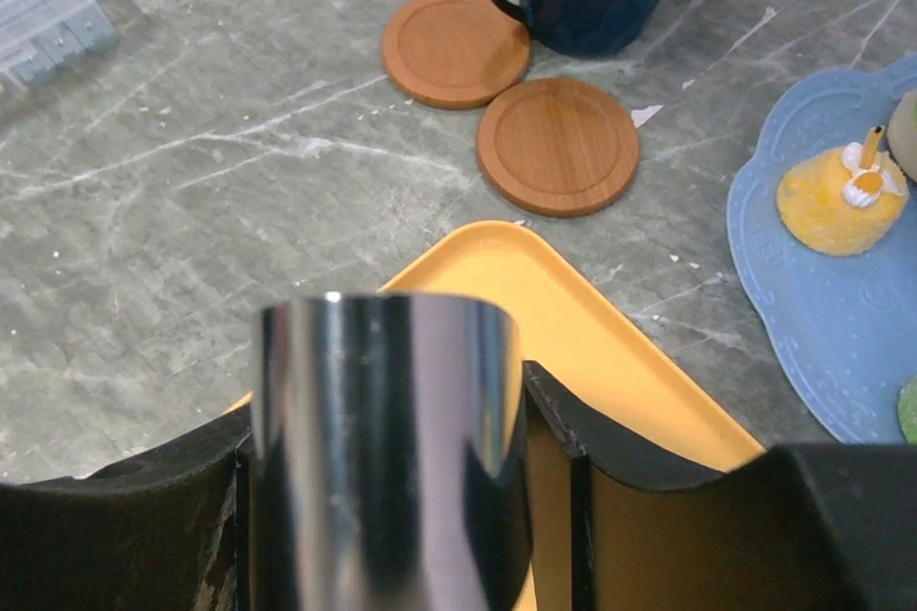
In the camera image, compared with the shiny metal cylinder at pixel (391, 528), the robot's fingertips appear higher.
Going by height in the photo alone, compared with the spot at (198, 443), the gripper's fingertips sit higher.
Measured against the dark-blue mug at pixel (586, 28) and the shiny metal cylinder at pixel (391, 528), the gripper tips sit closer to the shiny metal cylinder.
